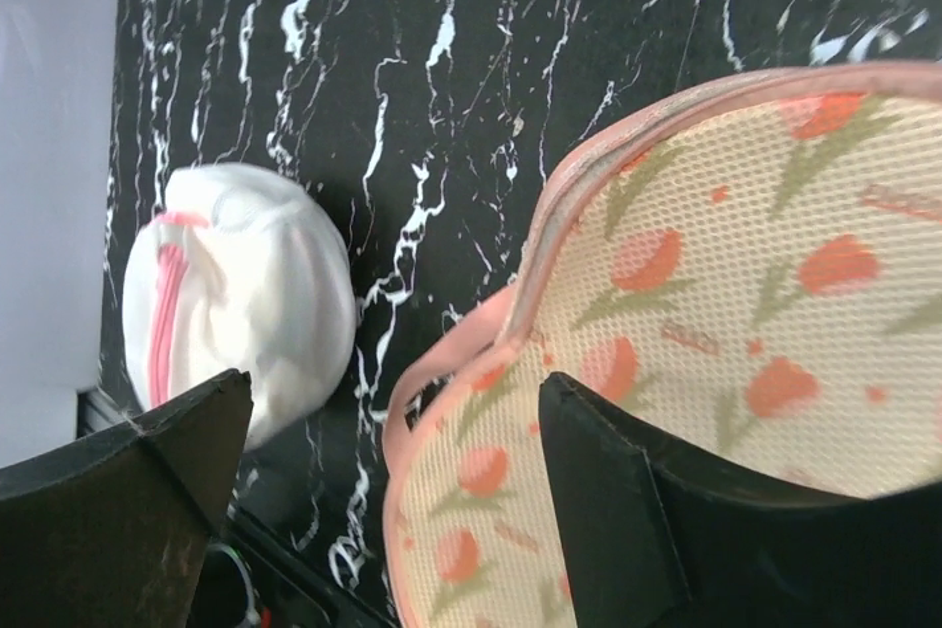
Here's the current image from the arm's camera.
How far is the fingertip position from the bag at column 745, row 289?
About 13 cm
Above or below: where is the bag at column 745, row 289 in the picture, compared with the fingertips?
Above
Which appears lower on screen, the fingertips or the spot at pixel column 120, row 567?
The spot at pixel column 120, row 567
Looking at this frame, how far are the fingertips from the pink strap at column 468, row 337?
About 15 cm
